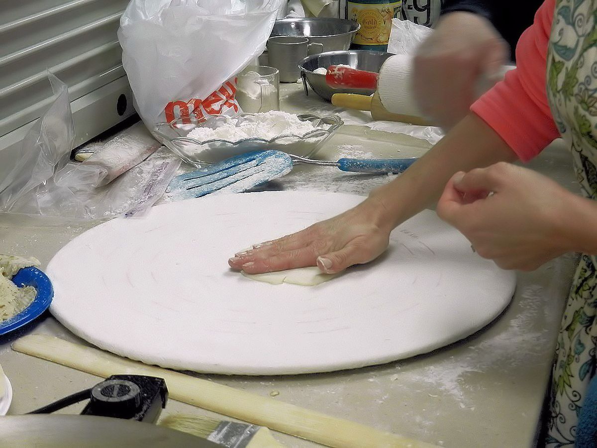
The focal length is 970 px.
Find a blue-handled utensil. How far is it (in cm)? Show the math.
Pixel: (264, 172)
Edge pixels: (169, 183), (415, 158)
Apparent size = sqrt((415 - 169)^2 + (183 - 158)^2) = 247 px
Real size ≈ 31.8 cm
Depth = focal length * real size / apparent size = 970 * 31.8 / 247 = 124.9 cm
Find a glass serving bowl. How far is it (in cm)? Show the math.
Pixel: (238, 147)
Edge pixels: (160, 140), (343, 122)
Apparent size = sqrt((343 - 160)^2 + (140 - 122)^2) = 184 px
Real size ≈ 24.6 cm
Depth = focal length * real size / apparent size = 970 * 24.6 / 184 = 129.7 cm
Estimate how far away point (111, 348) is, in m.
0.929
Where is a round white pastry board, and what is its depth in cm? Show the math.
Pixel: (258, 320)
Edge pixels: (54, 284), (509, 295)
Apparent size = sqrt((509 - 54)^2 + (295 - 284)^2) = 455 px
Real size ≈ 46.8 cm
Depth = focal length * real size / apparent size = 970 * 46.8 / 455 = 99.8 cm
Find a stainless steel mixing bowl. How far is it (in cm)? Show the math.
Pixel: (338, 59)
Edge pixels: (302, 77), (393, 54)
Apparent size = sqrt((393 - 302)^2 + (77 - 54)^2) = 94 px
Real size ≈ 15.6 cm
Depth = focal length * real size / apparent size = 970 * 15.6 / 94 = 161.0 cm
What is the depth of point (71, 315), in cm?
96.4
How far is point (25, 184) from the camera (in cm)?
119.2
